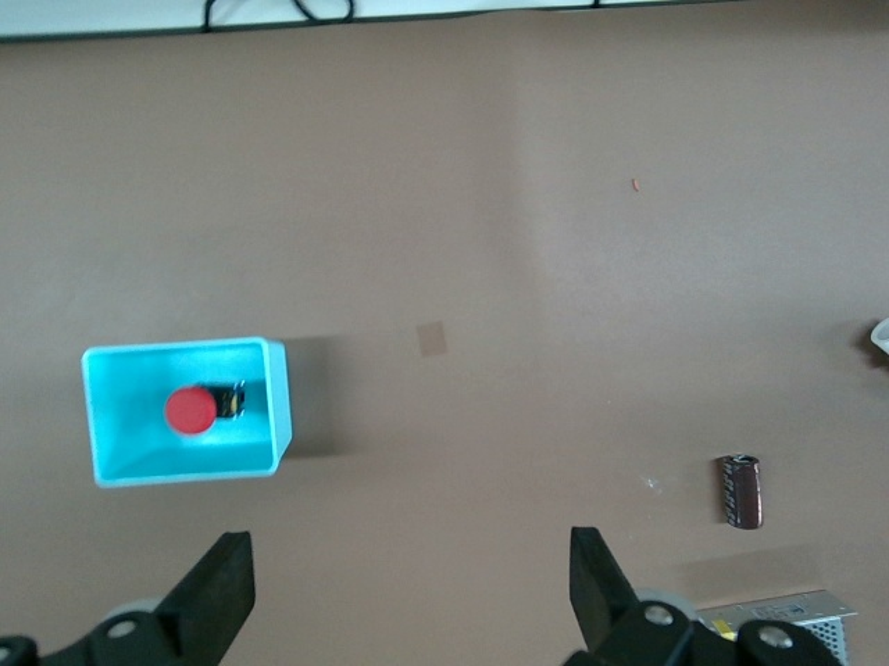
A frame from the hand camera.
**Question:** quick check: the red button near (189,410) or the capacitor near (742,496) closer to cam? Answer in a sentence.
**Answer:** The red button is the nearer one.

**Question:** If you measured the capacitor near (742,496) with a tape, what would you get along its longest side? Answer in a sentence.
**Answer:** I make the capacitor near (742,496) about 6.5 centimeters.

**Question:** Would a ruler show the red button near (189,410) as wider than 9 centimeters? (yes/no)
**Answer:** no

